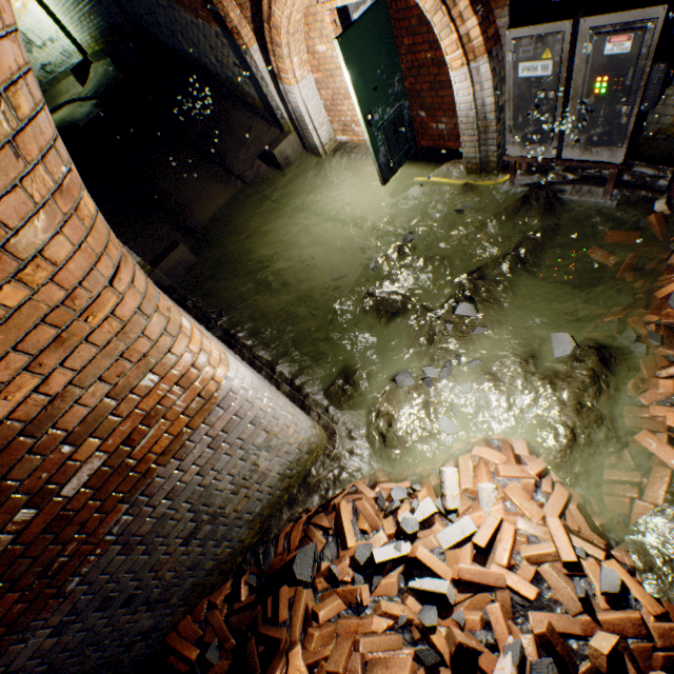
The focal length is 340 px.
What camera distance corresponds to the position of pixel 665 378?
2850 millimetres

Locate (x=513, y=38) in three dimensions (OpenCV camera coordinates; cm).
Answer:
(172, -291, 328)

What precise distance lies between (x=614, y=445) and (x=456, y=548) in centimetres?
158

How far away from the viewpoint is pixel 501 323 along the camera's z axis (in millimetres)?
3727

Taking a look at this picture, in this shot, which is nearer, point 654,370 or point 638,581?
point 638,581

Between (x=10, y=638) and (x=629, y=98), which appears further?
(x=629, y=98)

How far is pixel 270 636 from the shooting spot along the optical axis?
8.40 feet

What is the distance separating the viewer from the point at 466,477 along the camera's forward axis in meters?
3.02

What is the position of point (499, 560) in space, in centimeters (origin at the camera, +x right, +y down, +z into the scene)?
(121, 167, 251)

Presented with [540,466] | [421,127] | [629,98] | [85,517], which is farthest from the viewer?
[421,127]

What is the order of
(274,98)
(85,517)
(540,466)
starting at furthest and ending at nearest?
(274,98), (540,466), (85,517)

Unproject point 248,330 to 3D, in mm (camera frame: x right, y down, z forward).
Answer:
(-1413, -109, 5352)

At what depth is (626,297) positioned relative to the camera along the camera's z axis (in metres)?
3.49

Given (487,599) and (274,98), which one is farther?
(274,98)

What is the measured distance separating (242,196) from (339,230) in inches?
118

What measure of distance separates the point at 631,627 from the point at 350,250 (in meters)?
5.35

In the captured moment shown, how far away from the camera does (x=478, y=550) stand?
101 inches

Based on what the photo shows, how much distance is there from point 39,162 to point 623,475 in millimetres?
4041

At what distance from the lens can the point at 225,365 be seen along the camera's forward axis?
217 centimetres

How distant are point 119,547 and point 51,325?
160cm

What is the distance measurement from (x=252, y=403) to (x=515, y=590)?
7.41ft

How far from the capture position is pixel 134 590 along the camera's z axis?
2359 millimetres

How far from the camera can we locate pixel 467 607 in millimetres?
2402
